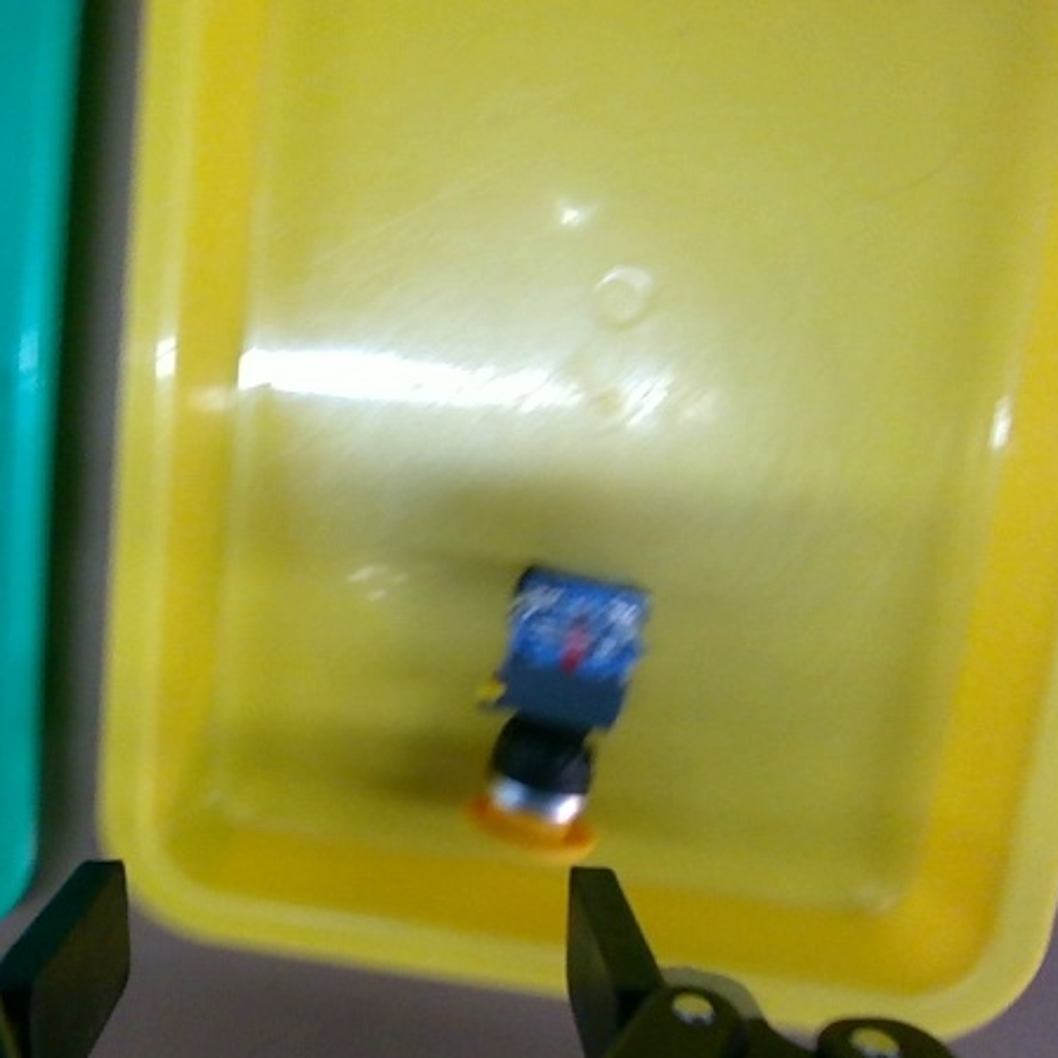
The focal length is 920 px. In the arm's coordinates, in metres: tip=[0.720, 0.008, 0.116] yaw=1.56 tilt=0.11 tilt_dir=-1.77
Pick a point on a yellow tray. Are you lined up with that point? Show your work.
Yellow tray: at (714, 286)
Where the gripper would land: (415, 728)
Gap right in the image ≈ 0.086 m
Gap up in the image ≈ 0.130 m
Image right, in the arm's axes = (cos(yaw), sin(yaw)) = (cos(1.56), sin(1.56)) = (0.011, 1.000)
Image up, in the arm's axes = (-sin(yaw), cos(yaw)) = (-1.000, 0.011)
Move = gap right * image right + gap up * image up = 0.086 * (0.011, 1.000) + 0.130 * (-1.000, 0.011) = (-0.129, 0.087) m
Goal = tip + move = (0.720, 0.008) + (-0.129, 0.087) = (0.591, 0.095) m
Distance to move = sqrt((-0.129)^2 + 0.087^2) = 0.156 m
Lined up (within 0.02 m)? 0.156 >= 0.02, so no
